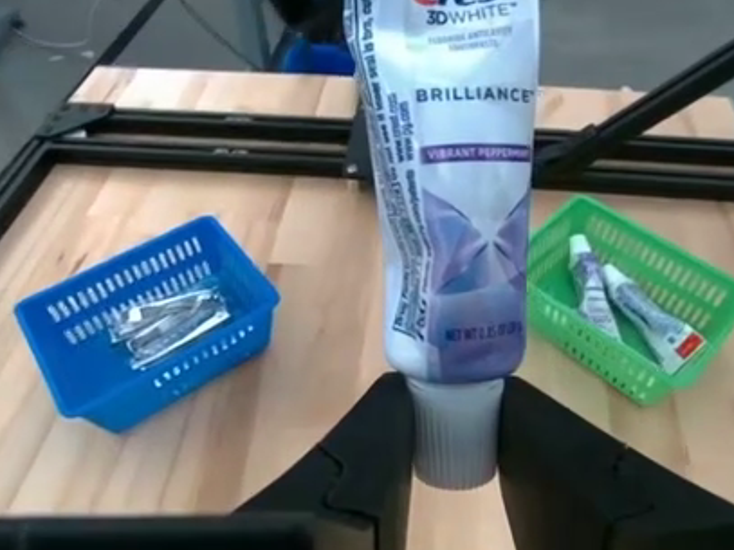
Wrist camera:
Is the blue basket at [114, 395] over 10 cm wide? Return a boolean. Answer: true
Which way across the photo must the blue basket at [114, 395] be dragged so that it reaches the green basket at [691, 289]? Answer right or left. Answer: right
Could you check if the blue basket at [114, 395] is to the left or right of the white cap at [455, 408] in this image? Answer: left
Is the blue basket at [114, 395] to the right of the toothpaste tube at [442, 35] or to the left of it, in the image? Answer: left
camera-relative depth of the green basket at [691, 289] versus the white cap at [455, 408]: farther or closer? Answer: farther
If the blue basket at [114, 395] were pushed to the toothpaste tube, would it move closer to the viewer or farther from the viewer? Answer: closer
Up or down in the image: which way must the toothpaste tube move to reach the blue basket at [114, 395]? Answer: down
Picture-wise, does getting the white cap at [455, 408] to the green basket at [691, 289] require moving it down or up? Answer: up
